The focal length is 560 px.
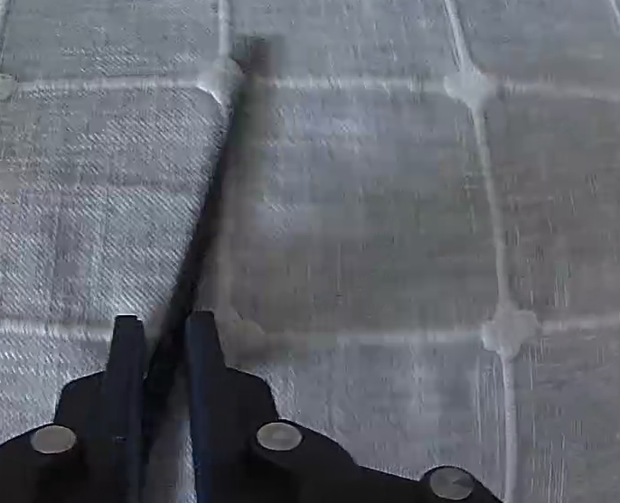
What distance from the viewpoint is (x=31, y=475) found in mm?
67

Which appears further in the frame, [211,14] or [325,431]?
[211,14]

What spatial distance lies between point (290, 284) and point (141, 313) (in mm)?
36

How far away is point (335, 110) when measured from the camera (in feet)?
0.482

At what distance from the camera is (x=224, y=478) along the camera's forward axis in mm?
78

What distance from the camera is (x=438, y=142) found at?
0.486 ft

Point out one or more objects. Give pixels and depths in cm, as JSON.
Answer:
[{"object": "black chopstick", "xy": [219, 169], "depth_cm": 13.9}]

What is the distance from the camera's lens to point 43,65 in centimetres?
14.0

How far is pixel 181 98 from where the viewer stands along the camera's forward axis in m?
0.143

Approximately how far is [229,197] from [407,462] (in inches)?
3.10

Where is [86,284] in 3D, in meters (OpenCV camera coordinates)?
(-0.053, 0.009, 0.127)

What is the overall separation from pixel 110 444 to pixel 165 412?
0.141 ft

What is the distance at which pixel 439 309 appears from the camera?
5.36 inches

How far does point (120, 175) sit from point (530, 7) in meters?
0.142

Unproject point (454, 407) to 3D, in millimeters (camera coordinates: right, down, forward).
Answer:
(36, 38, 130)

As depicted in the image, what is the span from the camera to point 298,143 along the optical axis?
14.3 cm

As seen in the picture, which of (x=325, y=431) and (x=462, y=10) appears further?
(x=462, y=10)

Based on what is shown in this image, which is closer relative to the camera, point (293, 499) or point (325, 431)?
point (293, 499)
